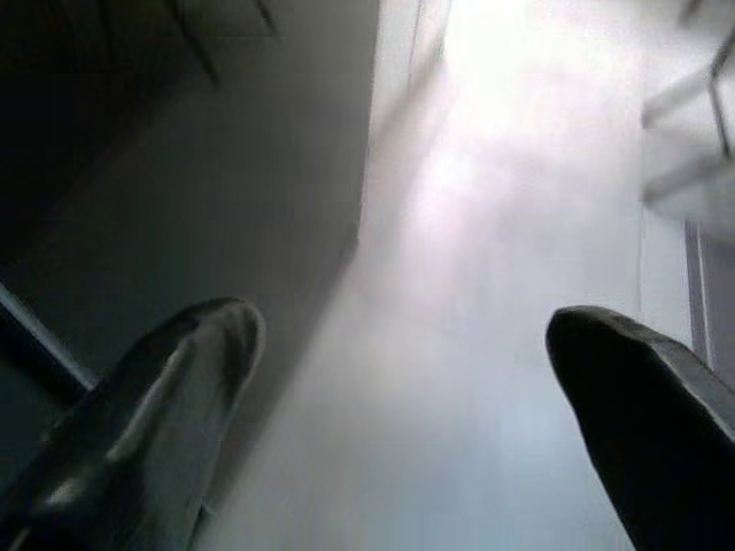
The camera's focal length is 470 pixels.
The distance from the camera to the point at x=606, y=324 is 84 mm.
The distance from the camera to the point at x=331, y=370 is 800 mm.
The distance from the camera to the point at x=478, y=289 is 903 mm.
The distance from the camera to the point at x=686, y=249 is 1058 mm.
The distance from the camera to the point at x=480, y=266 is 930 mm.
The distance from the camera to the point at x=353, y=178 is 886 mm.
